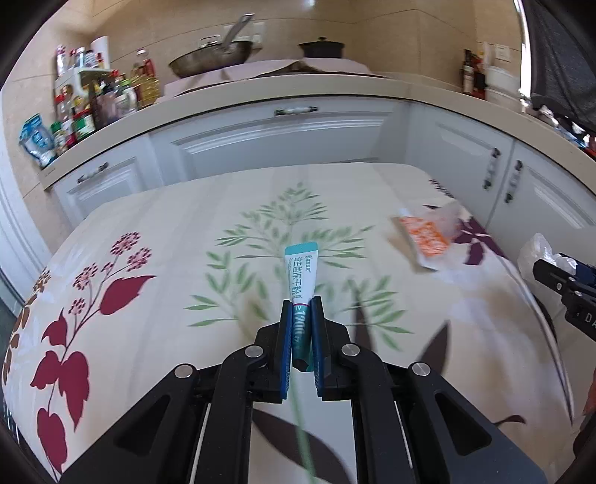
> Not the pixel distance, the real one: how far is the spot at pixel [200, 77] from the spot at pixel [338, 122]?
45.7 cm
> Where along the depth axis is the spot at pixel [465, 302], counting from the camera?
16.5 cm
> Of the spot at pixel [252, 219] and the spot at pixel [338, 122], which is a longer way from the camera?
the spot at pixel [338, 122]
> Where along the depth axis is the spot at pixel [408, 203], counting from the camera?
29.1 cm
